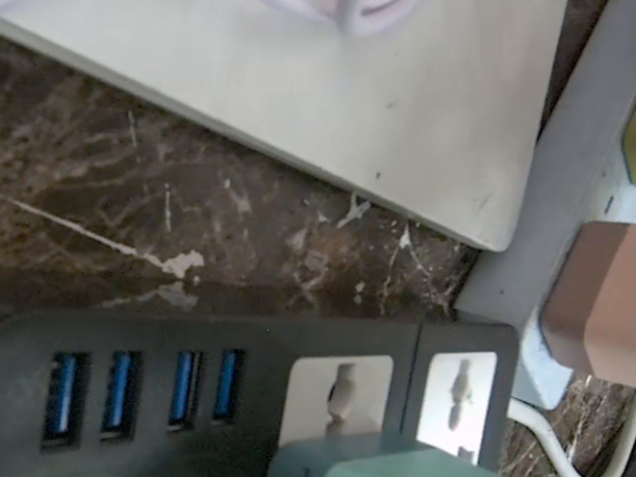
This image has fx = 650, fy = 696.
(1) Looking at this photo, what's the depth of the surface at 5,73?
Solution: Close to 10.3 centimetres.
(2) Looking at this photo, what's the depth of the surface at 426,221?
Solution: Close to 18.4 centimetres.
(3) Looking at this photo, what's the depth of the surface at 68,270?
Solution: Close to 11.6 centimetres.
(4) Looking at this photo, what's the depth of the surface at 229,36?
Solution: Close to 12.1 centimetres.
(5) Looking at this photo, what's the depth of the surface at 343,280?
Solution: Close to 18.0 centimetres.
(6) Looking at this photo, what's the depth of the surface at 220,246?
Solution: Close to 14.4 centimetres.
